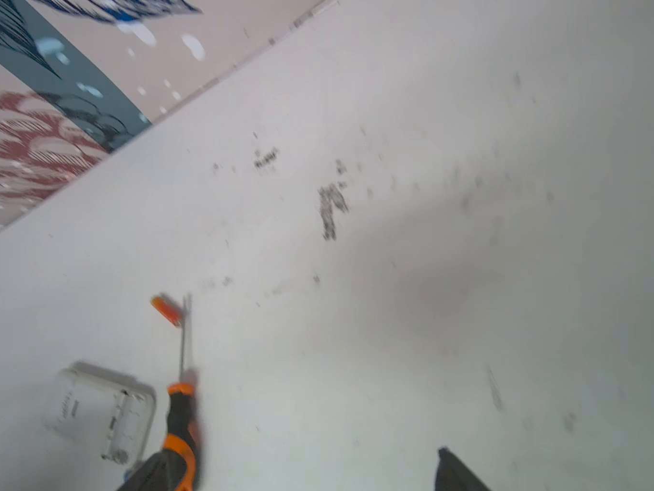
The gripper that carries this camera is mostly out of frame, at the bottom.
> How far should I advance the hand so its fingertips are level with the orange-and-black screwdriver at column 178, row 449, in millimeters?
Looks like 93 mm.
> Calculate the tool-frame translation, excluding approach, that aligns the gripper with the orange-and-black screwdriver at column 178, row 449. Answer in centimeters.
It's 8.6 cm left and 11.2 cm down in the gripper's frame.
